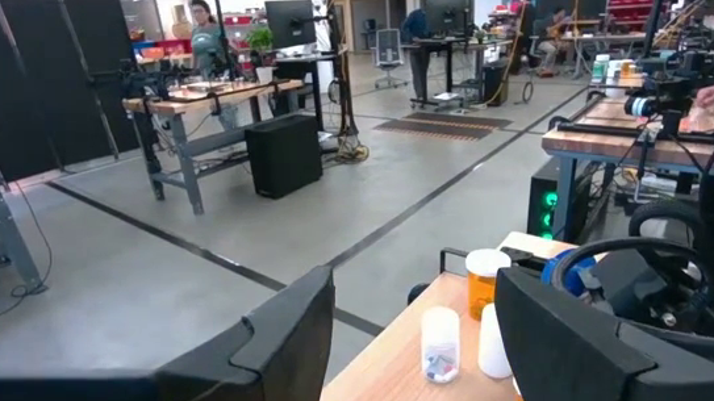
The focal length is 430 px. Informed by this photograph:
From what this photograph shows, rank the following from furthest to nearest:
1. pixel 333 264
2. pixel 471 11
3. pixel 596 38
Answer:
pixel 471 11
pixel 596 38
pixel 333 264

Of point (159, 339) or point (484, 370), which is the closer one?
point (484, 370)

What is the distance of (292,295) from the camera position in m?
0.086

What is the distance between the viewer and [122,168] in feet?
15.437

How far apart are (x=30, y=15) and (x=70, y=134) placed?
113.1 centimetres

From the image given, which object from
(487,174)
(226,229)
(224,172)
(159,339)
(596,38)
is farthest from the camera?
(596,38)

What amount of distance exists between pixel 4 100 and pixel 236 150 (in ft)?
7.278

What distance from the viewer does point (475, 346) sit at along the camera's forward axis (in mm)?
413

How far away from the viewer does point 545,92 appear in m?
5.908

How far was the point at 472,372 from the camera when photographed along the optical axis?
1.250 feet

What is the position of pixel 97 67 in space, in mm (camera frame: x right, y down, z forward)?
(-2727, -1399, 4687)

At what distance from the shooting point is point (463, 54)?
6.257 meters

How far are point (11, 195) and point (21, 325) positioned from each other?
2.525 m

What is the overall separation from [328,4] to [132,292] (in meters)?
3.508

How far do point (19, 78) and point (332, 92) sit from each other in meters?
3.049

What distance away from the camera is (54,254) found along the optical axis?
299.9cm

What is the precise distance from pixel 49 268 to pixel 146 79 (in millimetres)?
1520

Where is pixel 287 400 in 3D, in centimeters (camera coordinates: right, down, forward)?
(-1.1, 3.2, 6.8)

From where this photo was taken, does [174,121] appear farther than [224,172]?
No

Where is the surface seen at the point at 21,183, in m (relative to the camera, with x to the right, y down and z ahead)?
(-3.323, -0.166, 4.418)

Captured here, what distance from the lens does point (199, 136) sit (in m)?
3.766

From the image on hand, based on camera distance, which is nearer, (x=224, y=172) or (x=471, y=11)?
(x=224, y=172)

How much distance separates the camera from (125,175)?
449.9 centimetres
